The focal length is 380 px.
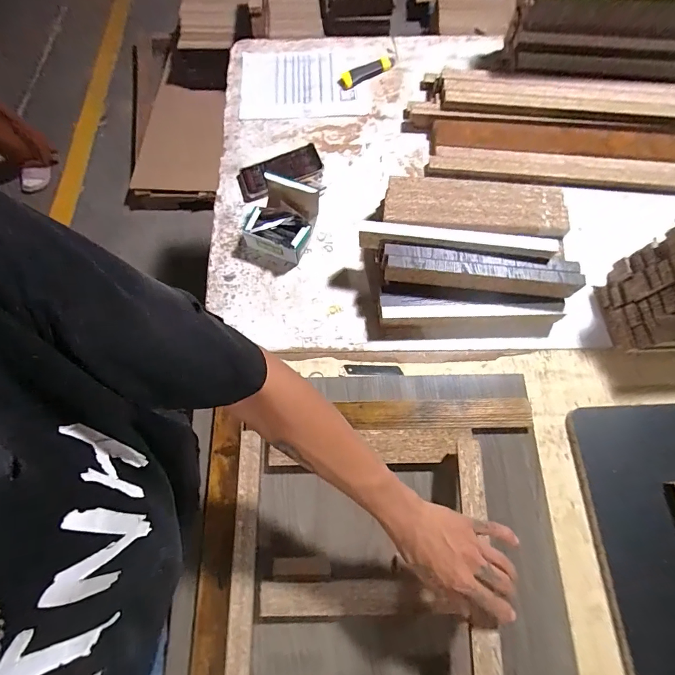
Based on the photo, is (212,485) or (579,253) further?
(579,253)

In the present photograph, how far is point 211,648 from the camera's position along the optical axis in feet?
1.630

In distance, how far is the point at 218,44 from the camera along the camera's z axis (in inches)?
57.46

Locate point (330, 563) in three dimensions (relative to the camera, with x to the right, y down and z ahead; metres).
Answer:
(-0.010, 0.323, 0.545)

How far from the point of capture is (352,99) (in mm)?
855

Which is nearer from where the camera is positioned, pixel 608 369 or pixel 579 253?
pixel 608 369

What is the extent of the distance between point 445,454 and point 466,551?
0.173 m

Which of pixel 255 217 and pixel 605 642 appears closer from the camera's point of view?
pixel 605 642

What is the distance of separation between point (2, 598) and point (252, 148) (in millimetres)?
830

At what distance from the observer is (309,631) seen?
0.531m

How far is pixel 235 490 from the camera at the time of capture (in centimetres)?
56.5

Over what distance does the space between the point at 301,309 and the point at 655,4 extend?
80.7 cm

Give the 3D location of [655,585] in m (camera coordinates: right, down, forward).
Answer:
(0.464, 0.362, 0.556)

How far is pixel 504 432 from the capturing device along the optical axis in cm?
59.7

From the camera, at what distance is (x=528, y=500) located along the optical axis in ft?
1.939

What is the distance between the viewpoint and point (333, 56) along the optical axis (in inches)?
35.46

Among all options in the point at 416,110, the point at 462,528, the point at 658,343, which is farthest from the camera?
the point at 416,110

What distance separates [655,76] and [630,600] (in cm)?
95.8

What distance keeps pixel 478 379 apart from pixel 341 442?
341mm

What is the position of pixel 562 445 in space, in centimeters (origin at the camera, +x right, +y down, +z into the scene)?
(36.3, 17.5, 61.5)

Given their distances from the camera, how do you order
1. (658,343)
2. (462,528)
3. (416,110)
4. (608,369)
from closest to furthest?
(462,528) → (658,343) → (608,369) → (416,110)

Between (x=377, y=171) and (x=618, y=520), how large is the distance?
0.752 metres

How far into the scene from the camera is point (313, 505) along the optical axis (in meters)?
0.584
